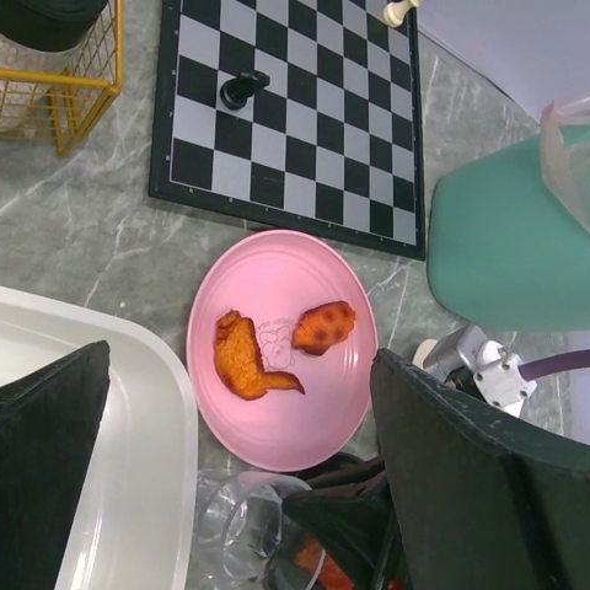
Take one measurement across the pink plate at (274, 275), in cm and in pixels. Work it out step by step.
True size ≈ 19.7 cm
Edge pixels: (263, 467), (298, 232)
Size in pixels = √((298 − 263)² + (467 − 232)²) = 238 px
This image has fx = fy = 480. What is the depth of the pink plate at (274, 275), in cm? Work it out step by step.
Depth = focal length × true size ÷ size in pixels = 480 × 19.7 ÷ 238 = 39.7 cm
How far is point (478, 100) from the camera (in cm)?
66.6
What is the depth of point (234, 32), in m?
0.412
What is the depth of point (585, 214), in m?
0.400
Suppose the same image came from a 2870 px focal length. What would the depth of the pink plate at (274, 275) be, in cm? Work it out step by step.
Depth = focal length × true size ÷ size in pixels = 2870 × 19.7 ÷ 238 = 237.6 cm
